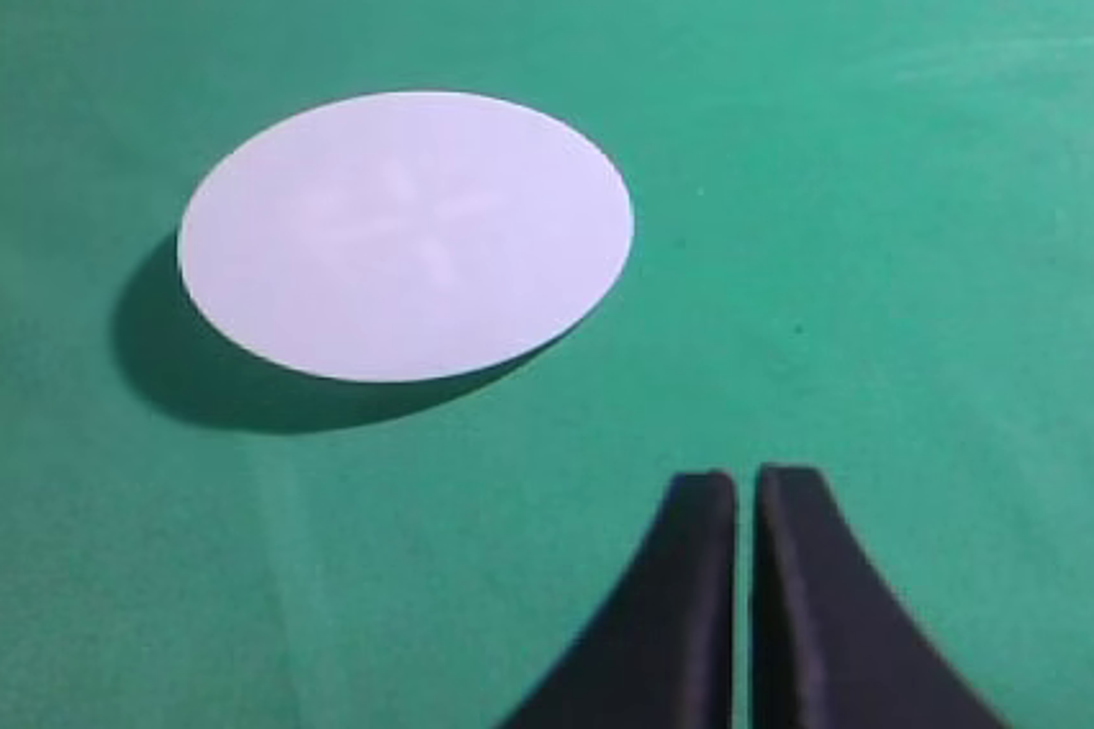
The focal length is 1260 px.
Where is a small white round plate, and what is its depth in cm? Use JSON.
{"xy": [394, 237], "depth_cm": 33.7}
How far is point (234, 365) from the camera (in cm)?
31.4
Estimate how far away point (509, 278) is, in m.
0.326
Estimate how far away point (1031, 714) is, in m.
0.234
